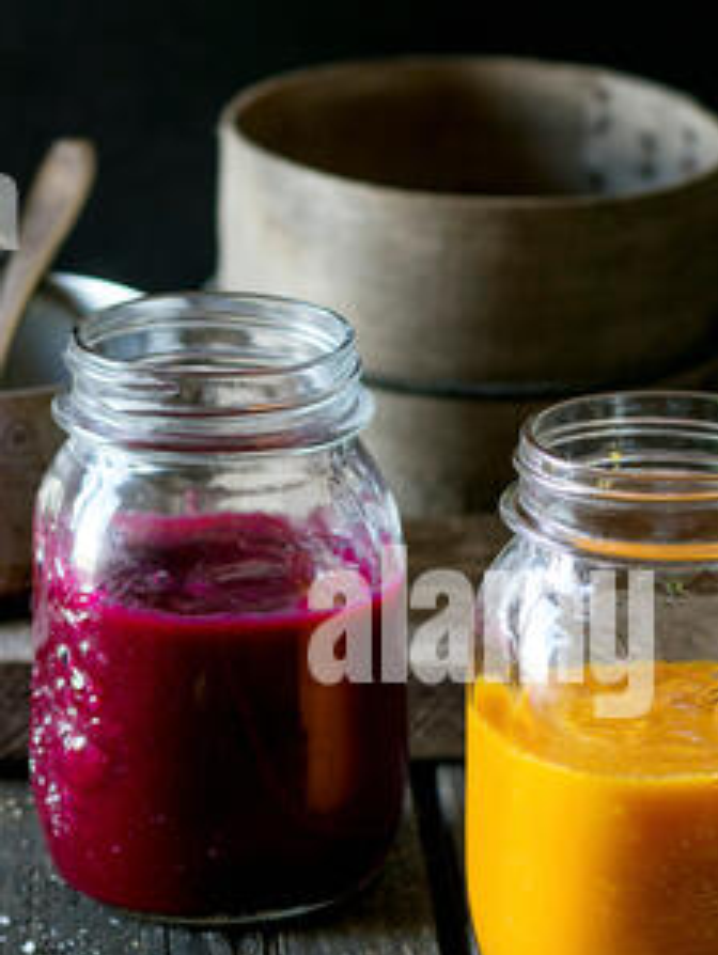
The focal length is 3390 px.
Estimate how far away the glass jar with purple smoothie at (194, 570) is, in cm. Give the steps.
Edge pixels: (217, 294), (217, 922)
True size ≈ 13.2 cm
Size in pixels = 922 - 294 = 628 px
Depth = focal length × true size / size in pixels = 3390 × 13.2 / 628 = 71.3 cm
